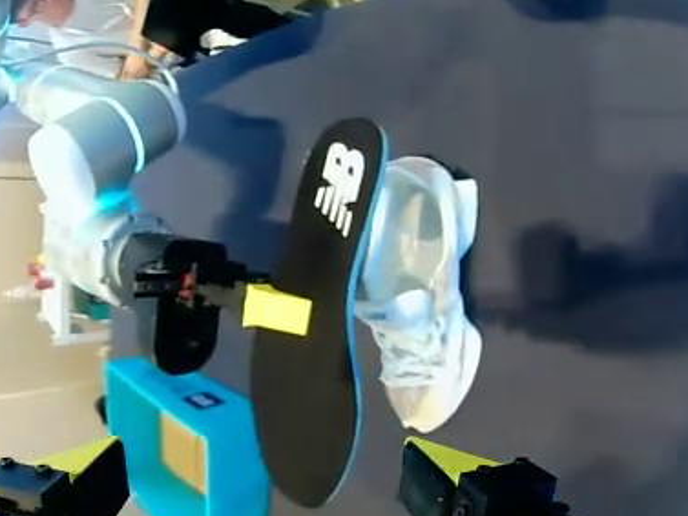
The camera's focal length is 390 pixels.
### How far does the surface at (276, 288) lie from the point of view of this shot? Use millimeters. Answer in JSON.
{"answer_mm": 247}

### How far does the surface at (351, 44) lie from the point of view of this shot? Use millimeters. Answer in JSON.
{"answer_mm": 500}

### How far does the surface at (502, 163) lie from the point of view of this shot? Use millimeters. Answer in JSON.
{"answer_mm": 396}

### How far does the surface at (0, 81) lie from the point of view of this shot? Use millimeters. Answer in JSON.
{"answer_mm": 380}

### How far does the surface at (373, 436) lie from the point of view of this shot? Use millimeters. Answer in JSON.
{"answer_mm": 476}

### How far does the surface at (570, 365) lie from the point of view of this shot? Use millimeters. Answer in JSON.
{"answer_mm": 347}

